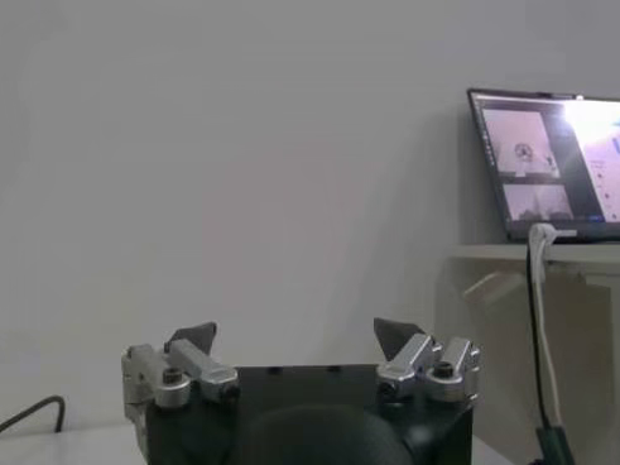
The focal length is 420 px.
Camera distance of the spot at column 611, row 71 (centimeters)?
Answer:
81.0 cm
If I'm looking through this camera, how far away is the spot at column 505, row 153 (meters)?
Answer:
0.645 m
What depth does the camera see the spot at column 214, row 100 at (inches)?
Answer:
23.2 in
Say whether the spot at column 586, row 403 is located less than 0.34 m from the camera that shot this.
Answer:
No
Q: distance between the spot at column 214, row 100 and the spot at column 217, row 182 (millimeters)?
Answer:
117 mm
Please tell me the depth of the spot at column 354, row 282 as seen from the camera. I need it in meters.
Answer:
0.639 m
